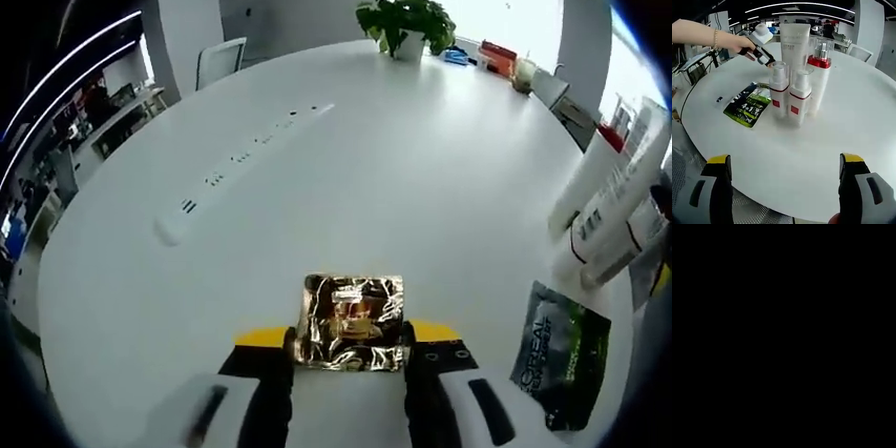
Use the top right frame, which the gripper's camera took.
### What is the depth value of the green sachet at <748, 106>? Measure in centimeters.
25

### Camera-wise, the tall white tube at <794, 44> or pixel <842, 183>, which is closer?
pixel <842, 183>

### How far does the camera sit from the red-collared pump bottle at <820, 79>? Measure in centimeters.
15

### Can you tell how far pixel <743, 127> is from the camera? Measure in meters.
0.21

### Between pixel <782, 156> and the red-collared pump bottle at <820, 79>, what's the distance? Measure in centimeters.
15

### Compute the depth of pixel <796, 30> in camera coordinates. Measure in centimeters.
12

